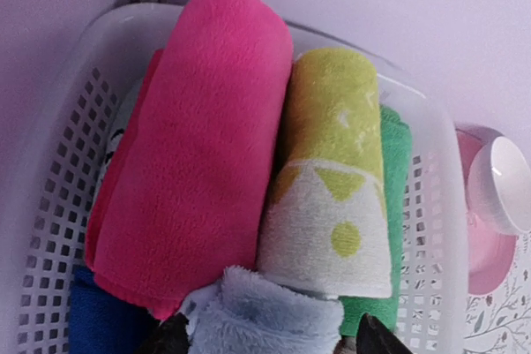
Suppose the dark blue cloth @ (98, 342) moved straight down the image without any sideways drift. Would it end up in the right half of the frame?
No
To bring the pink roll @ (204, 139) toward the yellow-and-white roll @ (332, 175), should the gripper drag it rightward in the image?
Yes
